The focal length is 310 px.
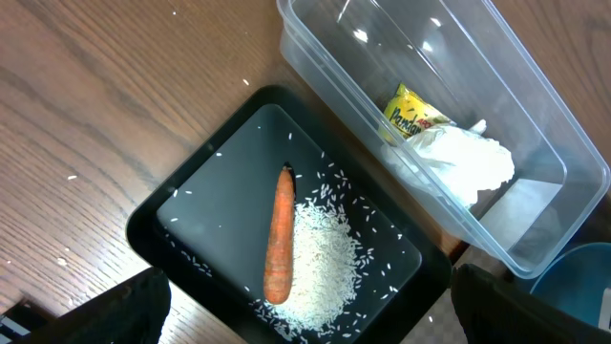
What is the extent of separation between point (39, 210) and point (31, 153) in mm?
50

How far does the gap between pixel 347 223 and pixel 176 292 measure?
0.18 metres

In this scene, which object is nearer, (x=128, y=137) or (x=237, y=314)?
(x=128, y=137)

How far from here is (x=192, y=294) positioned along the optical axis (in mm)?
287

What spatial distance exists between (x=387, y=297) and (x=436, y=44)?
0.28 meters

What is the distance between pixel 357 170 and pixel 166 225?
0.638 ft

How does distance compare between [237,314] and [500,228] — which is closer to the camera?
[237,314]

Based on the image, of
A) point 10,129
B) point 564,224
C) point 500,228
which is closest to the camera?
point 10,129

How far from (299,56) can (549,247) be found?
0.28 m

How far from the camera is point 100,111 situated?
0.27 m

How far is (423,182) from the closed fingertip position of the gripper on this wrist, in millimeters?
212

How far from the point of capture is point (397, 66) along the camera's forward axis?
1.083 feet

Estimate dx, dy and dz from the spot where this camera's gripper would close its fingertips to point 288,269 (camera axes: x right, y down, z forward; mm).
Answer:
(-17, 60, 202)

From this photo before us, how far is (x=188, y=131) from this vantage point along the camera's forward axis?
29.1 centimetres

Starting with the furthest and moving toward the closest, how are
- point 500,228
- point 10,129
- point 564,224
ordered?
point 500,228 → point 564,224 → point 10,129

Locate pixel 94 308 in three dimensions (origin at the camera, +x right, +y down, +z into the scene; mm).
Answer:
(-47, 30, 68)

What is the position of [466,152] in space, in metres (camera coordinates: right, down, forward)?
(0.153, -0.019, 0.299)

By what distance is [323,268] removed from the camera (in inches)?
12.82

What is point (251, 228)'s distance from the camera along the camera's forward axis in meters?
0.31

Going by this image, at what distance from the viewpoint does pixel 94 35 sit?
0.27 m

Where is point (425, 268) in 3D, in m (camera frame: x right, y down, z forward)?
(0.133, 0.109, 0.350)

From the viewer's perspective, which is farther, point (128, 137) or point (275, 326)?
point (275, 326)

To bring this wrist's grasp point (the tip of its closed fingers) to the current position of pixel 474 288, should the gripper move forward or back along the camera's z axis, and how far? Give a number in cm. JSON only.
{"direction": "back", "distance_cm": 1.7}

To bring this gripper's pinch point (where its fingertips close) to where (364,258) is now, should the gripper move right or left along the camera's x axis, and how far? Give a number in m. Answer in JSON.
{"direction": "right", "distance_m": 0.062}

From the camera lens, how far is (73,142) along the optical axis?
0.27 m

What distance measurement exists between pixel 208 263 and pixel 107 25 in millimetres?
234

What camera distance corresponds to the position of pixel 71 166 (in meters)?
0.27
